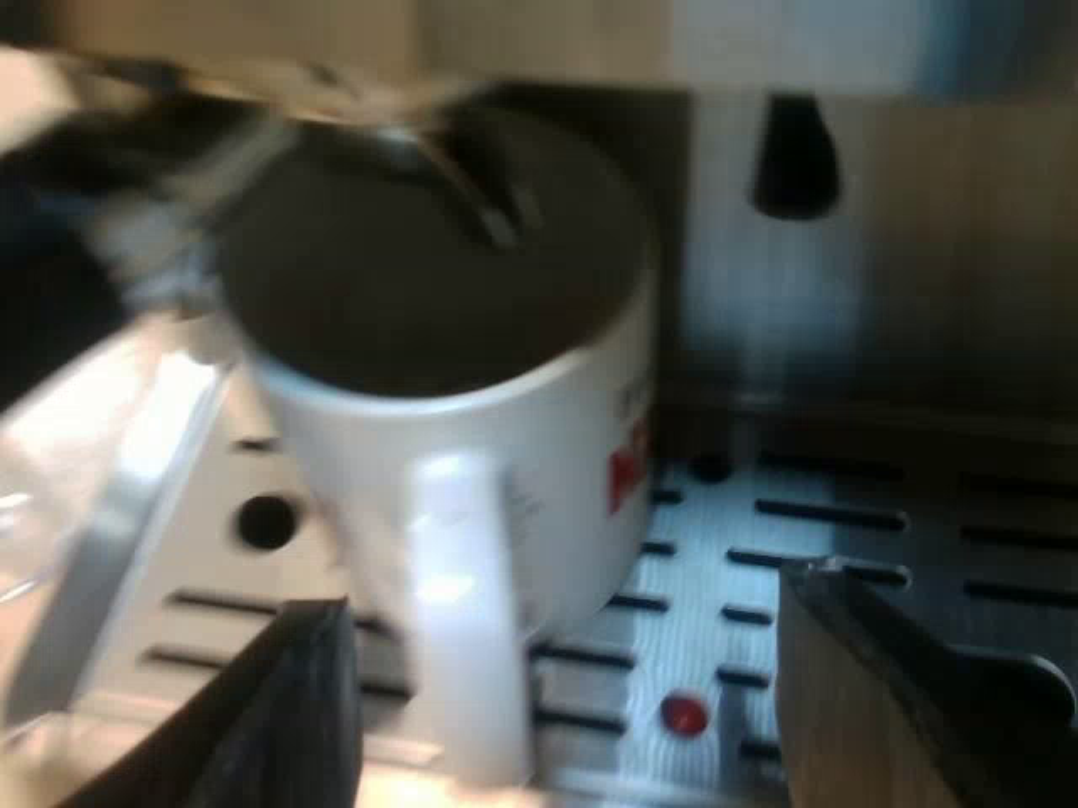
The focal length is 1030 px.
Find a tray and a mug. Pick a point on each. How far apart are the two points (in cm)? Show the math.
Tray: pixel (876, 539), depth ≈ 25.3 cm
Mug: pixel (455, 404), depth ≈ 16.6 cm
Gap across the image ≈ 10.0 cm
Depth gap = 25.3 − 16.6 = 8.7 cm
Total distance = √(gap across the image² + depth gap²) = √(10.0² + 8.7²) = 13.3 cm
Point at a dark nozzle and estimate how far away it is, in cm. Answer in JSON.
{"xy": [792, 152], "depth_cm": 15.1}
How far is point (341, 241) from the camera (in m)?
0.187
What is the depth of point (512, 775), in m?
0.213
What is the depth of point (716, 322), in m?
0.251
